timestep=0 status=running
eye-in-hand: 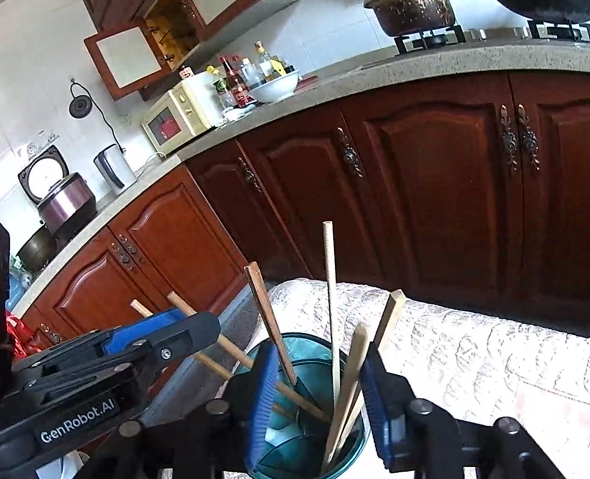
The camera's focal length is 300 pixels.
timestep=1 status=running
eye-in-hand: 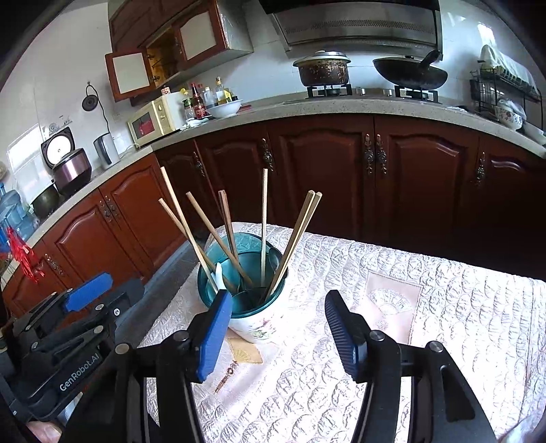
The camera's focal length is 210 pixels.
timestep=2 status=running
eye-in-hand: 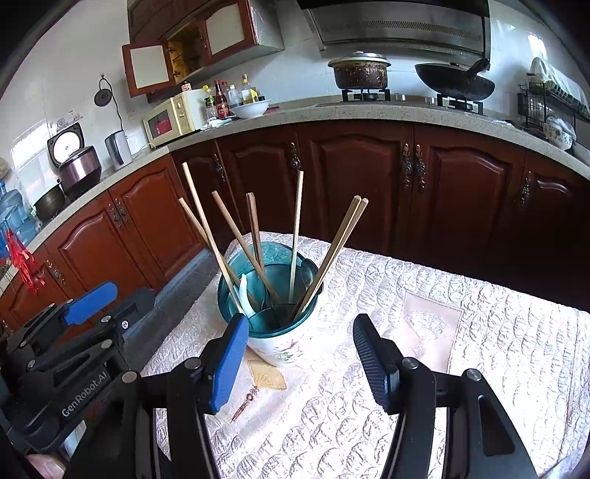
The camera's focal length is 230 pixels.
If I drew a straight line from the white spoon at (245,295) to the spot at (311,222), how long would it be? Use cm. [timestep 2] 74.9
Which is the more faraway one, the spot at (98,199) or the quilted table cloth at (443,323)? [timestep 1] spot at (98,199)
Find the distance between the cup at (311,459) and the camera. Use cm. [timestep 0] 19.0
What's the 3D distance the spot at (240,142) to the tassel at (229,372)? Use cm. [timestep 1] 84.6
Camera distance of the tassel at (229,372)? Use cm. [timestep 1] 28.1
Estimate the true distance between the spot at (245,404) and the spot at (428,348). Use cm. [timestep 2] 27.8
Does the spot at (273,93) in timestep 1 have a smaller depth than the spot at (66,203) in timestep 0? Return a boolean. False
